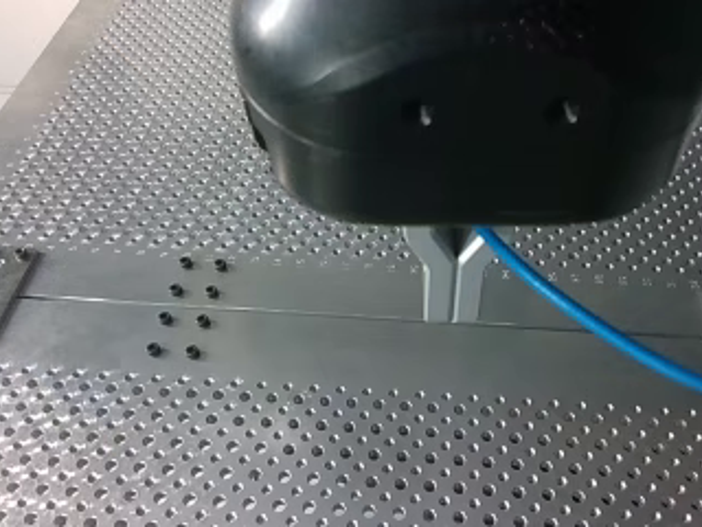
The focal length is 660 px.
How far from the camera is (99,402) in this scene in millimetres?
508

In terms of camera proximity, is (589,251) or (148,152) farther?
(148,152)

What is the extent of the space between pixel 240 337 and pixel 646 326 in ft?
1.081

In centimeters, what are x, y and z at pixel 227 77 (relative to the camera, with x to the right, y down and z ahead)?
(-14.0, -21.0, 77.9)

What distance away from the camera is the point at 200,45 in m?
0.823

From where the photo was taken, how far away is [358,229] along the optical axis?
614mm

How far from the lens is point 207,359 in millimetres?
528

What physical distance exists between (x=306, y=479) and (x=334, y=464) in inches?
0.86

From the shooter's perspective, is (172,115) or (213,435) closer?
(213,435)

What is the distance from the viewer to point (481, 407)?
48.7cm

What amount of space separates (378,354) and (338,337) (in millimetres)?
36

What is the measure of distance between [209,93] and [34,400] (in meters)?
0.390

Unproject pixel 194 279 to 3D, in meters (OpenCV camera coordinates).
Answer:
(-0.134, 0.014, 0.583)

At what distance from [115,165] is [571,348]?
1.547 ft

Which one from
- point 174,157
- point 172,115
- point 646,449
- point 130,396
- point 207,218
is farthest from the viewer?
point 172,115

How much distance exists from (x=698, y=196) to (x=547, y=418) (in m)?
0.298

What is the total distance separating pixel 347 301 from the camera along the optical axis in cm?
56.0

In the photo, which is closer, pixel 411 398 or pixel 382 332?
pixel 411 398

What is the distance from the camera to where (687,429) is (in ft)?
1.532

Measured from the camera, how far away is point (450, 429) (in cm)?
47.7

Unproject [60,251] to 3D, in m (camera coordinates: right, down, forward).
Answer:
(-0.255, -0.010, 0.612)

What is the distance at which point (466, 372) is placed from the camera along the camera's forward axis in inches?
20.01

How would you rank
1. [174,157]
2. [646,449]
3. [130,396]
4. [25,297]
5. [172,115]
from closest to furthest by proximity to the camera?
[646,449] → [130,396] → [25,297] → [174,157] → [172,115]
